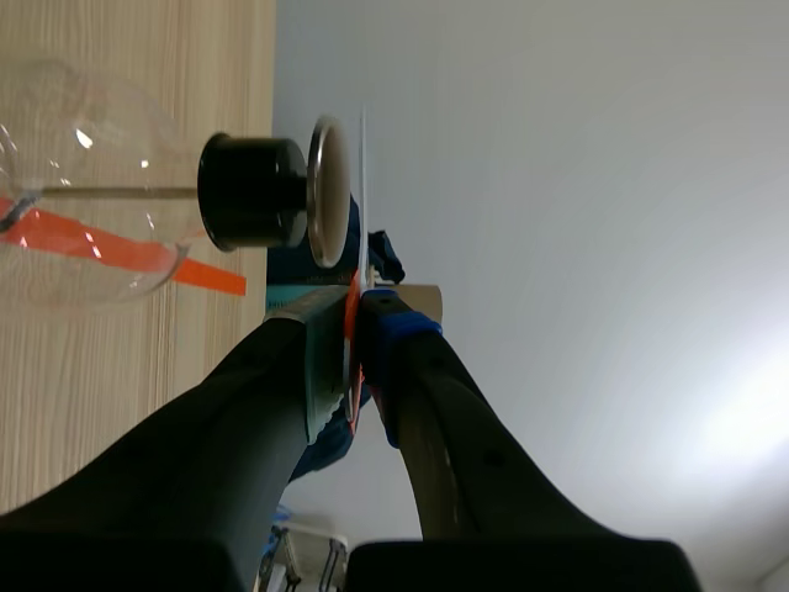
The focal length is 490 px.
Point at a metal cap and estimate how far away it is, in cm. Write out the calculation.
Location: (327, 190)
Edges: (329, 116), (329, 268)
Size in pixels = 268 - 116 = 152 px
Actual size ≈ 4.8 cm
Distance = focal length · actual size / size in pixels = 490 · 4.8 / 152 = 15.5 cm
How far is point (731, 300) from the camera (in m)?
1.172
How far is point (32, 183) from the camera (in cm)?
22.4
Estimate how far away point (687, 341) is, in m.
1.262
